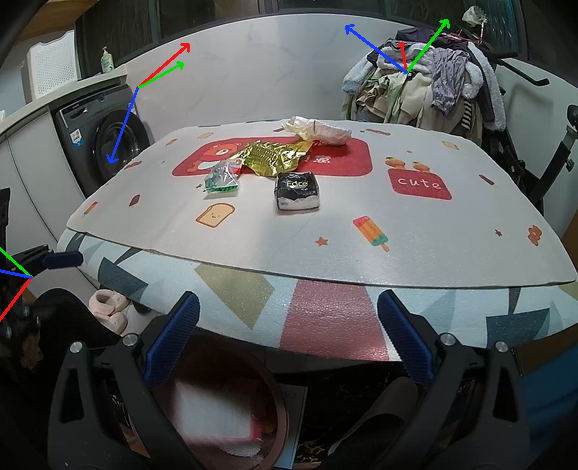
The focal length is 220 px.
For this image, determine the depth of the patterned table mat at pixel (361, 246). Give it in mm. Along the camera's viewing axis, the patterned table mat at pixel (361, 246) is 208 millimeters out.
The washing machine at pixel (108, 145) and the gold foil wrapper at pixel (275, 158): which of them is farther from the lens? Out of the washing machine at pixel (108, 145) and the gold foil wrapper at pixel (275, 158), the one further from the camera is the washing machine.
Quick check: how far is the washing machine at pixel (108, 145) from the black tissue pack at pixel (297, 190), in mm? Between the washing machine at pixel (108, 145) and the black tissue pack at pixel (297, 190), the distance is 1253 millimeters.
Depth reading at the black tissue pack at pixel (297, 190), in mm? From the lens, the black tissue pack at pixel (297, 190) is about 259 millimeters away.
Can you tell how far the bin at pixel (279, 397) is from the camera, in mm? Along the camera's viewing axis, the bin at pixel (279, 397) is 236 millimeters out.
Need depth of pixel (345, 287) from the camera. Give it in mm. Pixel (345, 287) lies at roughly 178 millimeters from the camera.
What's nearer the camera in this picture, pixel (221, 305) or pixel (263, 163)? Comparing pixel (221, 305) and pixel (263, 163), the smaller distance from the camera belongs to pixel (221, 305).
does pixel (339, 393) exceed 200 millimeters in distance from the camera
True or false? True
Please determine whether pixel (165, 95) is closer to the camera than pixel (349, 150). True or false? False
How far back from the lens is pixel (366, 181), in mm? Pixel (366, 181) has a depth from the camera of 294 millimeters.
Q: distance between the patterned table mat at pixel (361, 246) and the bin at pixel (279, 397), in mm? The real-world distance between the patterned table mat at pixel (361, 246) and the bin at pixel (279, 397) is approximately 226 millimeters.
